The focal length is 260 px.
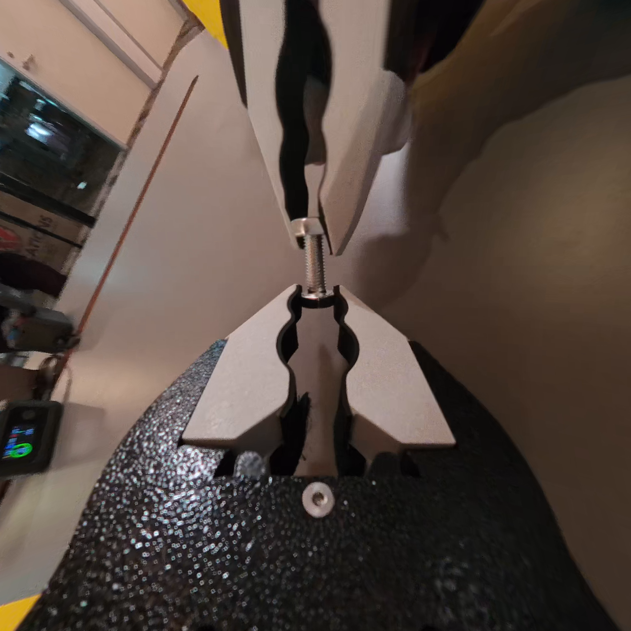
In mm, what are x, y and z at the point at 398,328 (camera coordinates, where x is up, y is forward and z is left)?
(-7, 139, -44)

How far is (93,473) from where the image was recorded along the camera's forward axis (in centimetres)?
24.1

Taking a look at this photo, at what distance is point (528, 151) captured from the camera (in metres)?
0.132

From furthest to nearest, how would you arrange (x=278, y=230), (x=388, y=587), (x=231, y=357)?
(x=278, y=230)
(x=231, y=357)
(x=388, y=587)

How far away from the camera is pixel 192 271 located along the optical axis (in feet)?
0.863

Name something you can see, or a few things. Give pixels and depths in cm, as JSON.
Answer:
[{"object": "lit screen", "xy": [20, 440], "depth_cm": 27.6}, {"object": "hex nut", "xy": [305, 227], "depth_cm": 11.9}, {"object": "silver threaded bolt", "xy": [315, 266], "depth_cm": 12.5}]

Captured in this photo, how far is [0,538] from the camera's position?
11.51 inches

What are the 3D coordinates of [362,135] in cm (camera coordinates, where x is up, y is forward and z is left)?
(6.2, 9.2, -1.6)

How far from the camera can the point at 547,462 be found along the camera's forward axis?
0.096 metres

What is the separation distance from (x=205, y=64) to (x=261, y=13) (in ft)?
1.628

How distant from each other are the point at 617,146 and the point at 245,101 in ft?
0.532

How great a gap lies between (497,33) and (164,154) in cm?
43.8

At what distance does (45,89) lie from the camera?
2607 millimetres

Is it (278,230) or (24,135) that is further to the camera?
(24,135)

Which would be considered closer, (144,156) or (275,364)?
(275,364)

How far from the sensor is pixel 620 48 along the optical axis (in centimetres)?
12.5

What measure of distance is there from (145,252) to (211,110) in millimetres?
223

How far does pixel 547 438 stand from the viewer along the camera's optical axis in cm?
9.8
